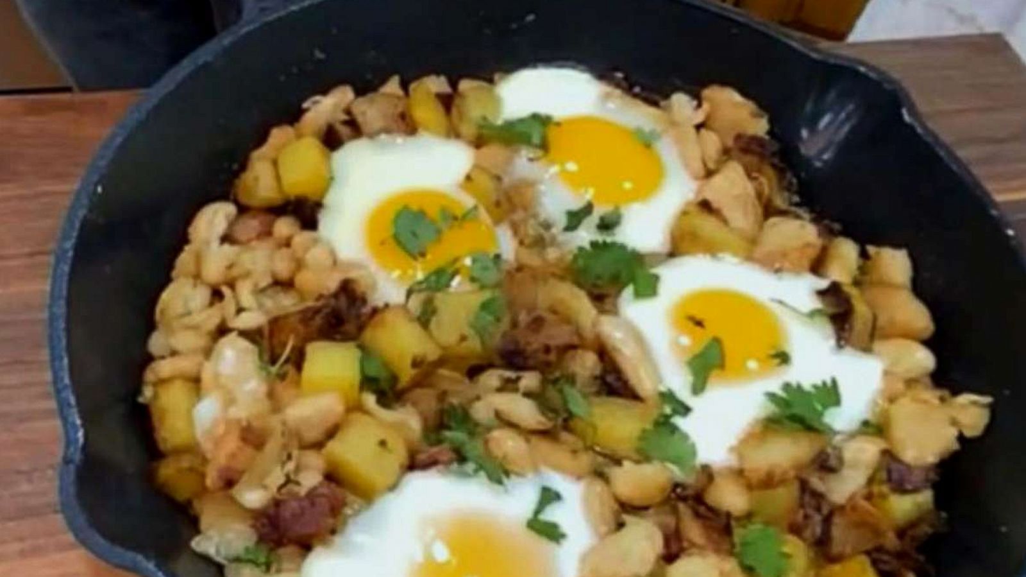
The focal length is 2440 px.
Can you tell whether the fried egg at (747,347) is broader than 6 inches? no
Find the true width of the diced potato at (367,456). 0.9 inches
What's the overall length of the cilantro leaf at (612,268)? 1.1 inches
